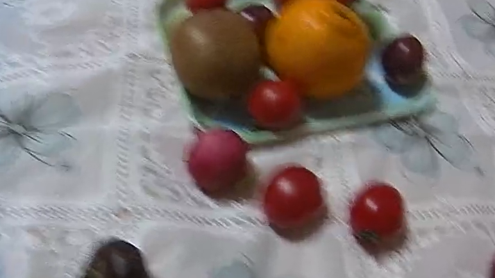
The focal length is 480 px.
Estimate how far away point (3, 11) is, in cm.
34.5
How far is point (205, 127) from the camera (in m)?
0.296
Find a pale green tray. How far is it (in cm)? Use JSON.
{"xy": [409, 107], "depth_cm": 32.9}
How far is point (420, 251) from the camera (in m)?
0.264
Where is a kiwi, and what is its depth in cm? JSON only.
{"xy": [217, 53], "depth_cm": 28.3}
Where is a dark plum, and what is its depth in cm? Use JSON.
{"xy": [404, 59], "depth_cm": 32.4}
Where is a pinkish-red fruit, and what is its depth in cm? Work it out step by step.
Position in the image: (218, 159)
Edge pixels: (186, 166), (248, 159)
Span in pixels = sqrt((248 - 186)^2 + (166 - 159)^2) = 62 px
True span ≈ 3.4 cm
Depth = focal length * true span / span in pixels = 480 * 3.4 / 62 = 26.3 cm
